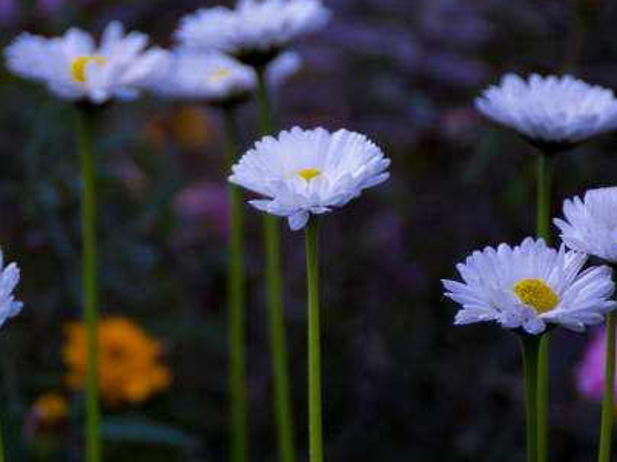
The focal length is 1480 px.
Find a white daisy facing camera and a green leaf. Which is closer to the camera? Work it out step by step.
White daisy facing camera: at (531, 289), depth: about 33.9 cm
Green leaf: at (145, 432), depth: about 47.8 cm
Depths: 33.9 < 47.8
Closer: white daisy facing camera
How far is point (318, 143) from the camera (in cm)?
35.7
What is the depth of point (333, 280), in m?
0.621
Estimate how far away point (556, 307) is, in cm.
33.5
